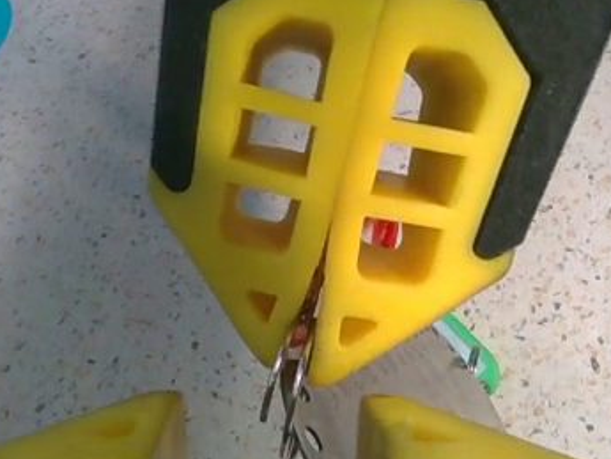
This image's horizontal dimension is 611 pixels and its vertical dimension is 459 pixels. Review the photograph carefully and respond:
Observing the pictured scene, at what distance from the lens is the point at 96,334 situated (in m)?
0.309

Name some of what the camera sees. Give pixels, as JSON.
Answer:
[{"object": "keyring plate", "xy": [418, 373]}, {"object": "split ring", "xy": [294, 376]}]

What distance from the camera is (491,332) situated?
27.7 cm

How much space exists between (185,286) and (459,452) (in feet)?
0.799

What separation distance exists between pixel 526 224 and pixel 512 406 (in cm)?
19.2

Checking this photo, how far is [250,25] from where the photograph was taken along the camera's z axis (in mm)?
81

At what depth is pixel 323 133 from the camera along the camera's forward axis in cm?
8.7

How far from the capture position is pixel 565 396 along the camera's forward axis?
26.4 centimetres

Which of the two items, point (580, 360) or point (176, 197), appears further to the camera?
point (580, 360)

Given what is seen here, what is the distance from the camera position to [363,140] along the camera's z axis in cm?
8.7

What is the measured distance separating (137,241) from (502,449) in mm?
265

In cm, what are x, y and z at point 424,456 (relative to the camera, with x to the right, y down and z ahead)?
(1.2, 2.4, 7.6)

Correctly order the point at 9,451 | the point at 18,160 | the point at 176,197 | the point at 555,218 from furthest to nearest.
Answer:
the point at 18,160 > the point at 555,218 > the point at 176,197 > the point at 9,451

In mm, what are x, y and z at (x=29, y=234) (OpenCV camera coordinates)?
(-138, 3, 336)

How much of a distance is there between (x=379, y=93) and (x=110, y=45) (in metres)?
0.323

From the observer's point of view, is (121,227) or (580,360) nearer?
(580,360)

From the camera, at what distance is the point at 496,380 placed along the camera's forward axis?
0.268m

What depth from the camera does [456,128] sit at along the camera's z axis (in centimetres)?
9.1
